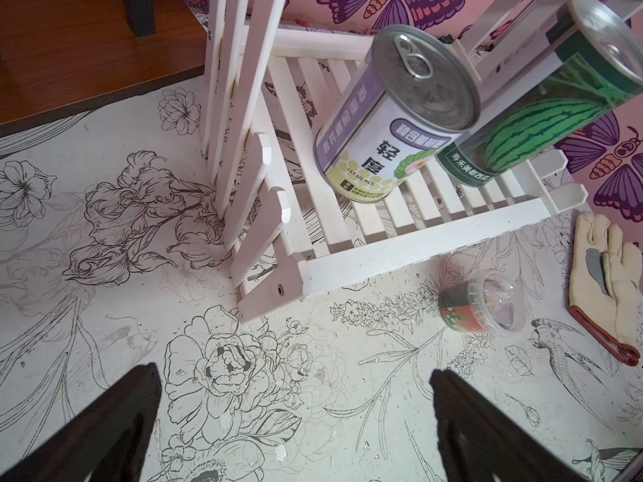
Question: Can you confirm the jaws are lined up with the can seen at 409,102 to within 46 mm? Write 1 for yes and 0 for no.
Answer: 0

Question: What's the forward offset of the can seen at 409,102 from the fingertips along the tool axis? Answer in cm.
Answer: That'd be 10.0 cm.

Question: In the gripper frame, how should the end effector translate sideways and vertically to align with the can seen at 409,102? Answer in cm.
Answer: It's 6.0 cm right and 7.1 cm up.

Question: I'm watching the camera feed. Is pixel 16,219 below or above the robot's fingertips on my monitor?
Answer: Pixel 16,219 appears above the robot's fingertips in the camera image.

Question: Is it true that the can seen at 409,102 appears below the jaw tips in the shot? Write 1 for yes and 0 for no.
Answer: 0.

